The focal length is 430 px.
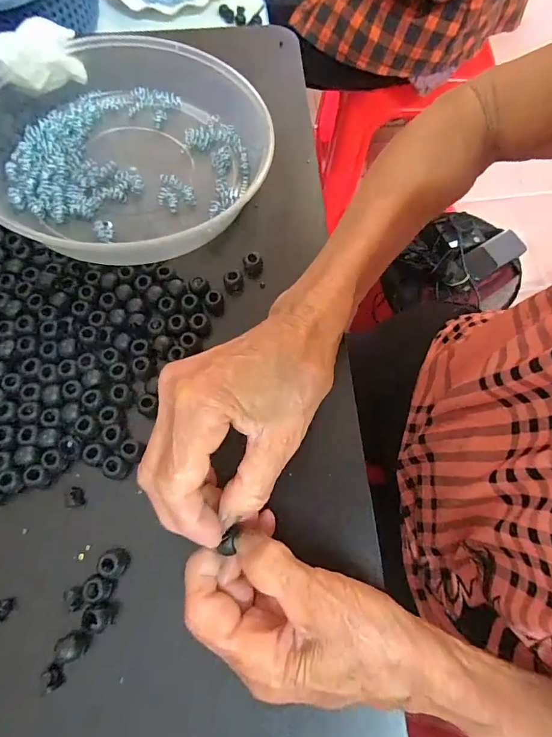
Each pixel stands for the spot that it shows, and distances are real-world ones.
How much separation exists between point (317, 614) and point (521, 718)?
0.405ft

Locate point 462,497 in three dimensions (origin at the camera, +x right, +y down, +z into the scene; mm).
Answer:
(135, 92, 311)

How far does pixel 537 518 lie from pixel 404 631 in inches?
3.98

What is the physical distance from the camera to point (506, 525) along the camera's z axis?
0.264m

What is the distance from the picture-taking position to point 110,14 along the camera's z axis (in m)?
0.588

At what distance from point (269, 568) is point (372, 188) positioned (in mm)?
222

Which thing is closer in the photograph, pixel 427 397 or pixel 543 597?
pixel 543 597

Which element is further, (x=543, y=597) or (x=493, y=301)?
(x=493, y=301)

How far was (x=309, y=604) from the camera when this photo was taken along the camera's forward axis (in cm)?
19.6

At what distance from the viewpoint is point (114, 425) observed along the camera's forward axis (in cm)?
28.6

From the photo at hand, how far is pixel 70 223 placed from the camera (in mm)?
330

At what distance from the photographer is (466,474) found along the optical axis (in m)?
0.318

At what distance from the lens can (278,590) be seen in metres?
0.203

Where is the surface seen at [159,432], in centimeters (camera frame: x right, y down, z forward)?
(-5.5, 3.0, 20.6)

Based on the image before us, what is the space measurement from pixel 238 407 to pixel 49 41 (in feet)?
1.350

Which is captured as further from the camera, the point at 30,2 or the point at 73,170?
the point at 30,2

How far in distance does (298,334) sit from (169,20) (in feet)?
2.059

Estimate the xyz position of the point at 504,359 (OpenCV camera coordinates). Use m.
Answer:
(0.145, -0.006, 0.268)

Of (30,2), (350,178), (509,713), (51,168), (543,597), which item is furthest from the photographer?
(350,178)

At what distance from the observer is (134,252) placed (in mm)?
294

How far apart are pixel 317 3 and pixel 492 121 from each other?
0.647m

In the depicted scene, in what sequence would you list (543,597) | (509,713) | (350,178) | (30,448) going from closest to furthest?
(509,713), (543,597), (30,448), (350,178)

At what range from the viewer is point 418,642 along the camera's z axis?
203mm
